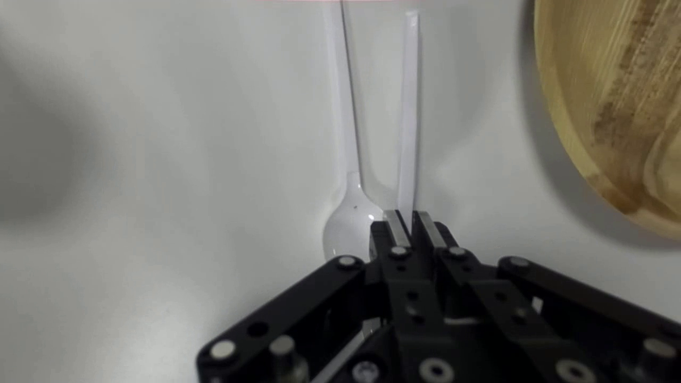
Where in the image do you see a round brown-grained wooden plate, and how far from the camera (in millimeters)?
[595,58], 166 millimeters

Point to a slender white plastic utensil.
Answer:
(408, 117)

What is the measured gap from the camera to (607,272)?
0.23 meters

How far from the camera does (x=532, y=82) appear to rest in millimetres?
171

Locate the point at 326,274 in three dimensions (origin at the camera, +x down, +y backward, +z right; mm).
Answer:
(26, -114, -3)

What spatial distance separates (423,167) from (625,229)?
0.14 m

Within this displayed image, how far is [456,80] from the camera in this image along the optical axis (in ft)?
0.55

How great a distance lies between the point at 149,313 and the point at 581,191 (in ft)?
0.81

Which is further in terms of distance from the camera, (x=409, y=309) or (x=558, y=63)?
(x=558, y=63)

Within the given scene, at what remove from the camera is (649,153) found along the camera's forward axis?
0.19 meters

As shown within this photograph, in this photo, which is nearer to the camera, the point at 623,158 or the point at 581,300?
the point at 581,300

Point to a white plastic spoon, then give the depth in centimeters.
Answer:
[349, 138], 17.1 centimeters

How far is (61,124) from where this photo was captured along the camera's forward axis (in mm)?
155

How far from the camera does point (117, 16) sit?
14.2 centimetres

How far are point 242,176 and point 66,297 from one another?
116 millimetres

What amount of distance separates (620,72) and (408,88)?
3.92 inches

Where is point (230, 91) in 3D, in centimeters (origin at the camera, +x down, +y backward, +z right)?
(-4.3, -15.8, -4.5)

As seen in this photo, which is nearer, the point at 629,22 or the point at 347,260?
the point at 347,260

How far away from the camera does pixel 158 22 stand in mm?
144

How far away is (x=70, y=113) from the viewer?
0.15m
